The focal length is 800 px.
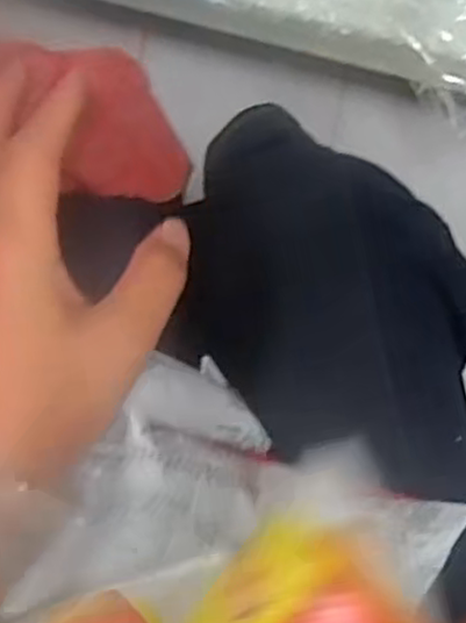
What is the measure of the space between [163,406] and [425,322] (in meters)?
0.116

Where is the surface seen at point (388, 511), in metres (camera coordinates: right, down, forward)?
(0.056, 0.072, 0.287)

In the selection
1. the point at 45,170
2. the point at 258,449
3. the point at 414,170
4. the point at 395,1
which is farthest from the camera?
the point at 414,170

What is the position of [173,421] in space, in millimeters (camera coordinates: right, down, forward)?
(-22, 40, 288)

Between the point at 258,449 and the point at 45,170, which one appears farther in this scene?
the point at 258,449

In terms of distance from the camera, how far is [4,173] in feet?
0.832

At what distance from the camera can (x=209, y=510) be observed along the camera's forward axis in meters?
0.261

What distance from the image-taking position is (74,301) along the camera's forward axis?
0.252m

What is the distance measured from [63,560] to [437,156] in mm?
685

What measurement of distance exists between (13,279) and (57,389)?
0.037 meters

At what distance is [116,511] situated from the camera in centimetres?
26.4

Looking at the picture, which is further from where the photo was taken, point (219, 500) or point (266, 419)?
point (266, 419)

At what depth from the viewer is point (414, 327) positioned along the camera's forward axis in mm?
326

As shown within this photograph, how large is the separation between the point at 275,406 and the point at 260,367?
0.66 inches

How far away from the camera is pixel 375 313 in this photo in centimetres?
31.5

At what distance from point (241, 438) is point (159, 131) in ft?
0.427

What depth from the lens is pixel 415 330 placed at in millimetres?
326

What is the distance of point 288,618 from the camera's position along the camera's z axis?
164mm

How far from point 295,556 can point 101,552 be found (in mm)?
117

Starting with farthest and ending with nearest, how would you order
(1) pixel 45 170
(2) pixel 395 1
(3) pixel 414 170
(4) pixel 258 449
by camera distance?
(3) pixel 414 170, (2) pixel 395 1, (4) pixel 258 449, (1) pixel 45 170

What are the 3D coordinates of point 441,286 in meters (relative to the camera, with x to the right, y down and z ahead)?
(0.086, -0.010, 0.341)

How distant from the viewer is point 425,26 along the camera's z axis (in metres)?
0.633
